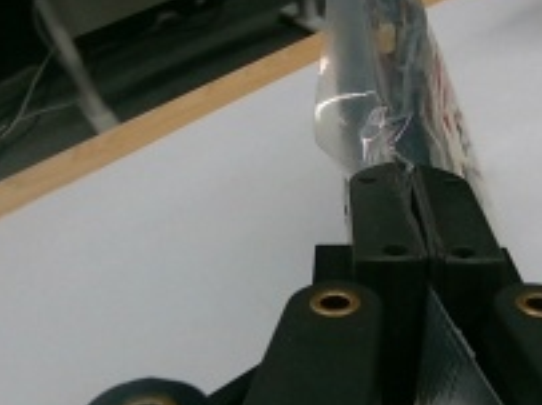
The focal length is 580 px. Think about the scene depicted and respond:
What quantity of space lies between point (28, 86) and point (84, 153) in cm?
165.9

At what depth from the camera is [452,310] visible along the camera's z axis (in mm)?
84

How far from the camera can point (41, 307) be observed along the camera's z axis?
13.59 inches

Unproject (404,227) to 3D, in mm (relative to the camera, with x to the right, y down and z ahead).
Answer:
(22, 4, 94)

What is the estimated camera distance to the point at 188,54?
79.68 inches

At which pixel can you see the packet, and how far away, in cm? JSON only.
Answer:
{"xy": [391, 70], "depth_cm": 14.3}

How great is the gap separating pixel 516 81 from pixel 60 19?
4.736ft

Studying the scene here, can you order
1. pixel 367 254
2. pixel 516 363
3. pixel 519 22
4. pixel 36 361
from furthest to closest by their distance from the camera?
pixel 519 22 → pixel 36 361 → pixel 367 254 → pixel 516 363

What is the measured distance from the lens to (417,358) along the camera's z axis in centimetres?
9.0

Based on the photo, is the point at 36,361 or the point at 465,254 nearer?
the point at 465,254

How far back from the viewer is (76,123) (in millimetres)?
1840

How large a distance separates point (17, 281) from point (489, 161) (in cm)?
29.6

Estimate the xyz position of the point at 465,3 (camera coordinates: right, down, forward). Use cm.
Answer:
(17.9, -18.3, 52.3)

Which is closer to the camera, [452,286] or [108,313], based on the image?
[452,286]

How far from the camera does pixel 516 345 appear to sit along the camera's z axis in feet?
0.22

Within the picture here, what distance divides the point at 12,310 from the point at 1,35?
1848 millimetres

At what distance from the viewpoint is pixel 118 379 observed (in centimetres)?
29.4

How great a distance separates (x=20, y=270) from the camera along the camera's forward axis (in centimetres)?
37.3
